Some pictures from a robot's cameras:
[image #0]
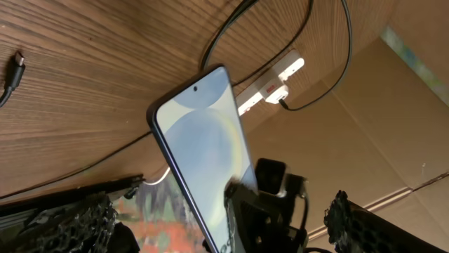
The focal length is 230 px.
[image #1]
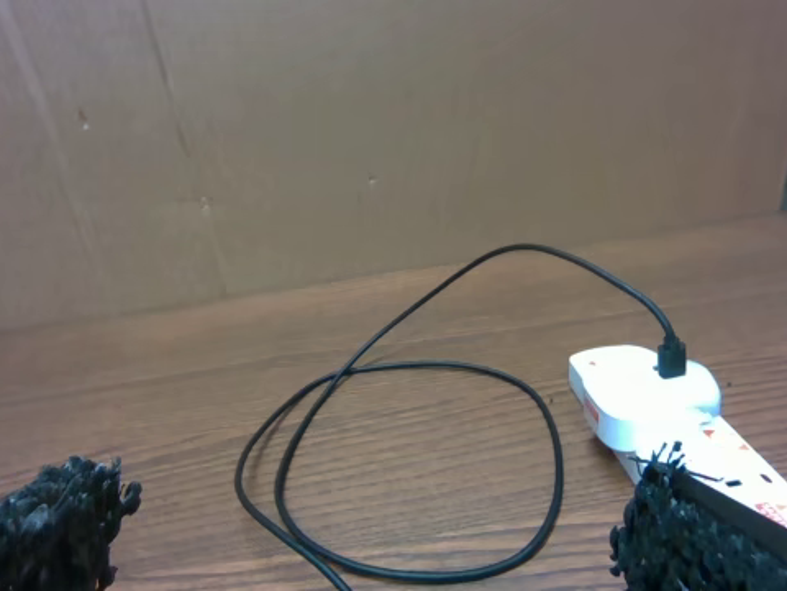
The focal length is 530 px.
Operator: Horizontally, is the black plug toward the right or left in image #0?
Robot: left
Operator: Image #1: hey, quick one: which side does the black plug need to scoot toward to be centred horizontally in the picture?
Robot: left
